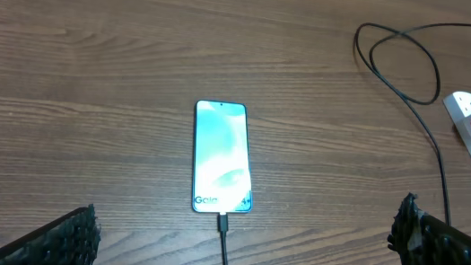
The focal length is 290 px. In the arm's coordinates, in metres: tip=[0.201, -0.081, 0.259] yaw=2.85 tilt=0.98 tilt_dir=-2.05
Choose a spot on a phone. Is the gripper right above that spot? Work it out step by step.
Phone: pixel (222, 170)
Going straight down, the gripper lands at: (167, 263)
Error right in the picture ≈ 0.057 m
Error up in the picture ≈ 0.112 m
Picture right, in the arm's axes = (cos(yaw), sin(yaw)) = (cos(2.85), sin(2.85)) = (-0.958, 0.287)
Picture up, in the arm's axes = (-sin(yaw), cos(yaw)) = (-0.287, -0.958)
Move = error right * picture right + error up * picture up = 0.057 * (-0.958, 0.287) + 0.112 * (-0.287, -0.958) = (-0.087, -0.091) m
New position = tip + move = (0.201, -0.081) + (-0.087, -0.091) = (0.114, -0.172) m
Length of the move = sqrt((-0.087)^2 + (-0.091)^2) = 0.126 m
Lined up (within 0.02 m)? 0.126 >= 0.02, so no
